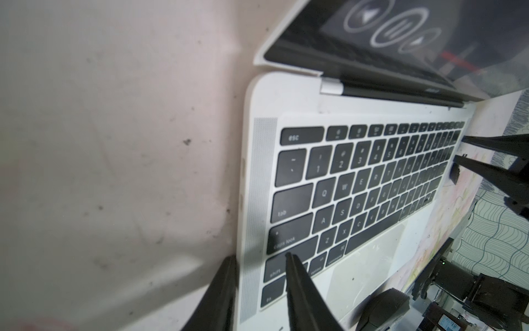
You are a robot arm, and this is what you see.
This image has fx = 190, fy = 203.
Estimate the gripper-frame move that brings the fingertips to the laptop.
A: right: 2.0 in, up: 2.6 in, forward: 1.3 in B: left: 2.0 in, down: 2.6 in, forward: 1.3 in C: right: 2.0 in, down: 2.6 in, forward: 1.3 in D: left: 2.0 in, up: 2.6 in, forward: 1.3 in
A
